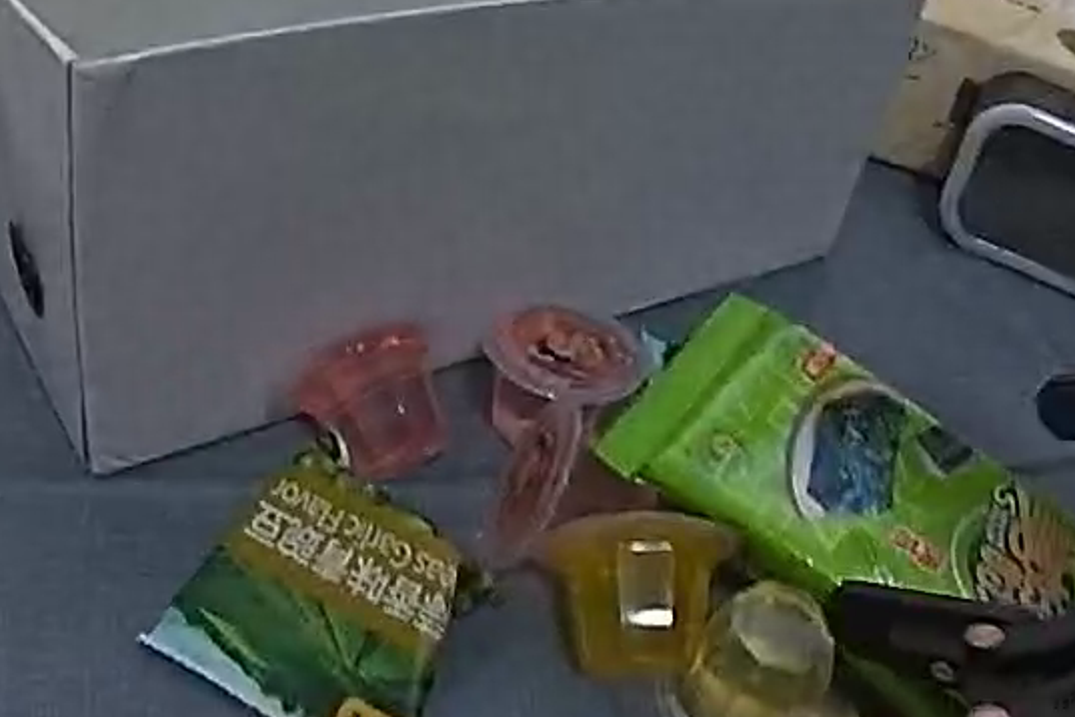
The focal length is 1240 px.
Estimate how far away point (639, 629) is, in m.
0.291
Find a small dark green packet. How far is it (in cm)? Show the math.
Pixel: (315, 615)
Endpoints: (266, 715), (393, 502)
Apparent size = sqrt((393 - 266)**2 + (715 - 502)**2) = 248 px
Physical size ~ 5.8 cm
Distance from the camera = focal length * physical size / apparent size = 1240 * 5.8 / 248 = 29.0 cm
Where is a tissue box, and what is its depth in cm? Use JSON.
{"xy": [971, 29], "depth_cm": 47.7}
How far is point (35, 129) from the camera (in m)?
0.258
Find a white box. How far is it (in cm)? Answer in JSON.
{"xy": [271, 73], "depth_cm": 25.9}
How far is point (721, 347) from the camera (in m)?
0.328
